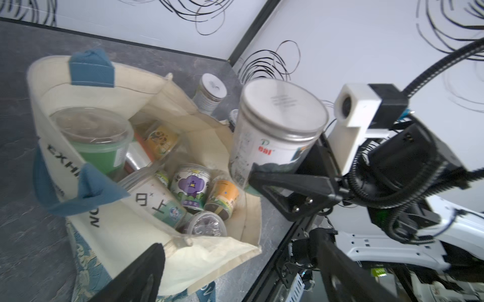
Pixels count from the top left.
| Euclidean distance to the canvas bag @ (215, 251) from fingertips | 5.0 inches |
